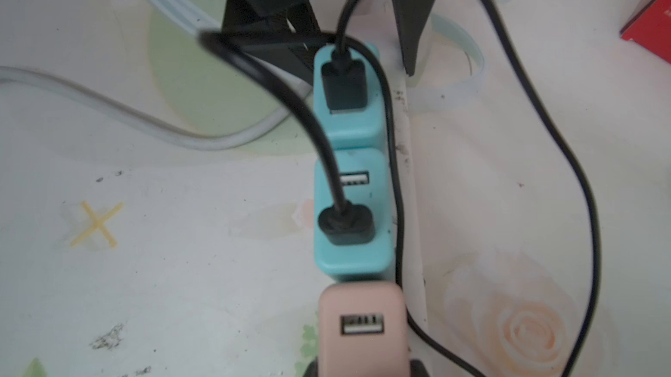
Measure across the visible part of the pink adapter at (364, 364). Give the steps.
True span: about 2.6 cm
Opposite edges: (317, 367), (409, 363)
Span in the image = sqrt((409 - 317)^2 + (367 - 363)^2) = 92 px
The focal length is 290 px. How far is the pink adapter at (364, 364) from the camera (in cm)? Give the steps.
Distance = focal length * true span / span in the image = 290 * 2.6 / 92 = 8.2 cm
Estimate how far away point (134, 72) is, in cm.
18.7
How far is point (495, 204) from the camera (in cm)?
17.0
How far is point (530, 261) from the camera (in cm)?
16.2
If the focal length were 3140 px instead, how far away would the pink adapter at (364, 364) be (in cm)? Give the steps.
Distance = focal length * true span / span in the image = 3140 * 2.6 / 92 = 88.7 cm
